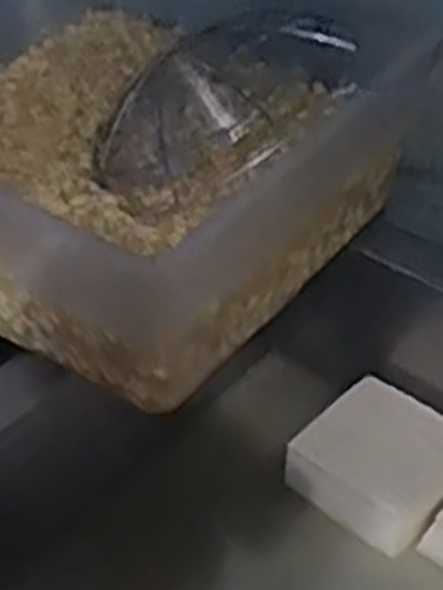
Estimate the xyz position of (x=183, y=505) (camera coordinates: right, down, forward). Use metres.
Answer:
(-0.030, 0.170, 0.767)

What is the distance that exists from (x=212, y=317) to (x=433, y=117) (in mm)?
238

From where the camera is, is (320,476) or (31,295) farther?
(320,476)

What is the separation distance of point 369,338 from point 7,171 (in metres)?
0.330

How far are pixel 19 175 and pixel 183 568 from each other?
1.156 feet

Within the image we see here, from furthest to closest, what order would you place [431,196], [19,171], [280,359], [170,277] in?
[280,359] > [431,196] > [19,171] > [170,277]

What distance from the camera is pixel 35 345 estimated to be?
1.931 feet

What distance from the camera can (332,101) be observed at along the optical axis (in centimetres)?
53.3

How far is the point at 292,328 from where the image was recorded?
77.4 cm

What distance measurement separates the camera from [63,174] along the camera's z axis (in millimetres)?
617

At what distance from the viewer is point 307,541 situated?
2.174 ft

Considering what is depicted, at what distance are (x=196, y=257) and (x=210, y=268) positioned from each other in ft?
0.048

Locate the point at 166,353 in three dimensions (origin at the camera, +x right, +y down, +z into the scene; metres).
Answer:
(-0.029, 0.031, 0.504)

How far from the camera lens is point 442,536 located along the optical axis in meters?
0.623

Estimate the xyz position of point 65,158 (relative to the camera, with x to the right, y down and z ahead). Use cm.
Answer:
(-10.0, -8.6, 63.1)

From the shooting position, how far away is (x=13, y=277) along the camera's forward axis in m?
0.562

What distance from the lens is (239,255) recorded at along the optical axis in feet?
1.683

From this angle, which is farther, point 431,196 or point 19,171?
point 431,196

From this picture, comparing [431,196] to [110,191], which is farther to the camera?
[431,196]

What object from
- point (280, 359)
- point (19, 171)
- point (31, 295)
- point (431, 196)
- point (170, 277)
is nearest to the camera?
point (170, 277)

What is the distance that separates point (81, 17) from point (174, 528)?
400mm

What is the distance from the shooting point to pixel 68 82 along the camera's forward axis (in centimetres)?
68.4

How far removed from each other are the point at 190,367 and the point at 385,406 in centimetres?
20.3
